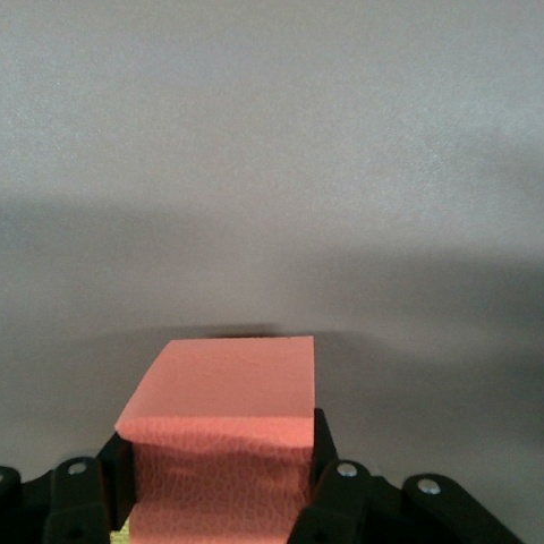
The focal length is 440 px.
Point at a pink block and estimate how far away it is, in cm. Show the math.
Position in the image: (218, 419)
Edges: (128, 440), (313, 440)
Size in pixels = 313 - 128 = 185 px
Actual size ≈ 5.5 cm
Distance = focal length * actual size / size in pixels = 440 * 5.5 / 185 = 13.1 cm
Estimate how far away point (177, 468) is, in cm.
13.1
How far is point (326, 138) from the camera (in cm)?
19.6
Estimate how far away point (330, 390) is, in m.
0.219
